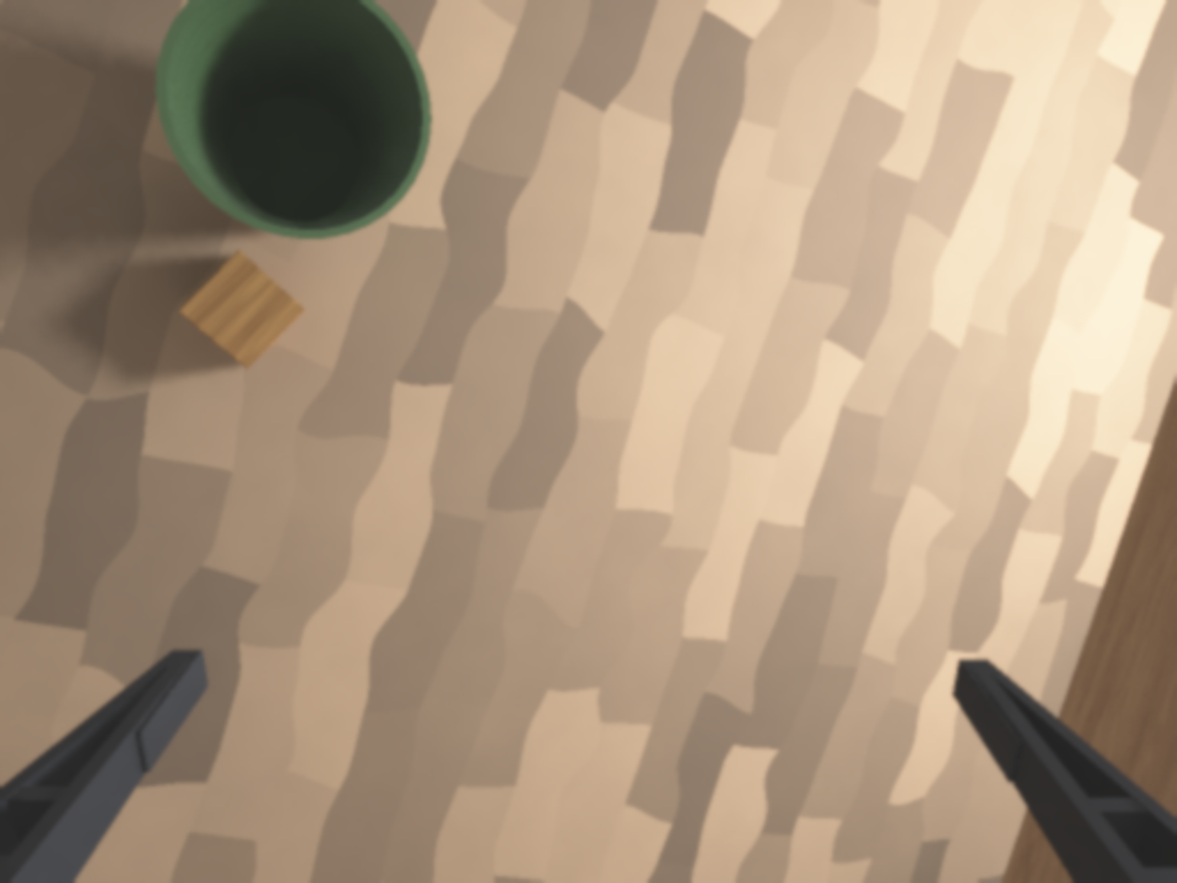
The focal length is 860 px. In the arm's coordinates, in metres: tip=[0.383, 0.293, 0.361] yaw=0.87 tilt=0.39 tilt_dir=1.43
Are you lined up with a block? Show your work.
Block: at (242, 309)
Going straight down, the gripper lands at: (362, 409)
Gap right in the image ≈ -0.051 m
Gap up in the image ≈ 0.046 m
Image right, in the arm's axes = (cos(yaw), sin(yaw)) = (cos(0.87), sin(0.87)) = (0.645, 0.764)
Image up, in the arm's axes = (-sin(yaw), cos(yaw)) = (-0.764, 0.645)
Move = gap right × image right + gap up × image up = -0.051 × (0.645, 0.764) + 0.046 × (-0.764, 0.645) = (-0.068, -0.009) m
Goal = tip + move = (0.383, 0.293) + (-0.068, -0.009) = (0.315, 0.284) m
Distance to move = √((-0.068)² + (-0.009)²) = 0.069 m
Lined up (within 0.02 m)? 0.069 ≥ 0.02, so no
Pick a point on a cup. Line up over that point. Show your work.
Cup: at (295, 111)
Going straight down, the gripper lands at: (362, 409)
Gap right in the image ≈ -0.027 m
Gap up in the image ≈ 0.133 m
Image right, in the arm's axes = (cos(yaw), sin(yaw)) = (cos(0.87), sin(0.87)) = (0.645, 0.764)
Image up, in the arm's axes = (-sin(yaw), cos(yaw)) = (-0.764, 0.645)
Move = gap right × image right + gap up × image up = -0.027 × (0.645, 0.764) + 0.133 × (-0.764, 0.645) = (-0.119, 0.065) m
Goal = tip + move = (0.383, 0.293) + (-0.119, 0.065) = (0.264, 0.358) m
Distance to move = √((-0.119)² + 0.065²) = 0.136 m
Lined up already (within 0.02 m)? 0.136 ≥ 0.02, so no
